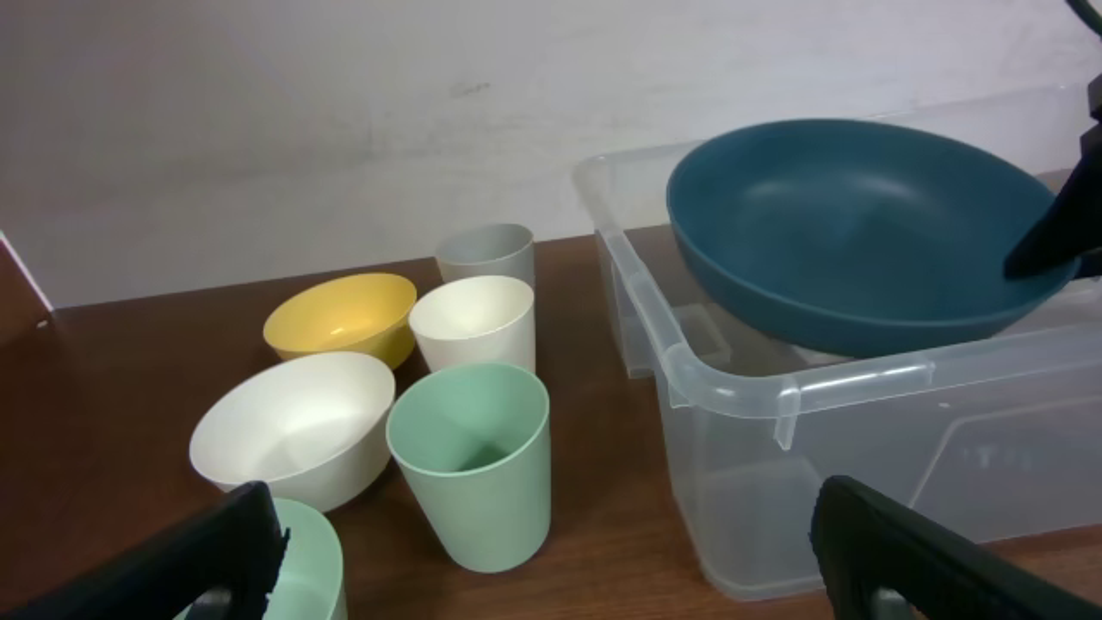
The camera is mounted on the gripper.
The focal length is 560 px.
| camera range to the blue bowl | 34.0 cm. |
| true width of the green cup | 6.3 cm. |
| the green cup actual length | 9.7 cm. |
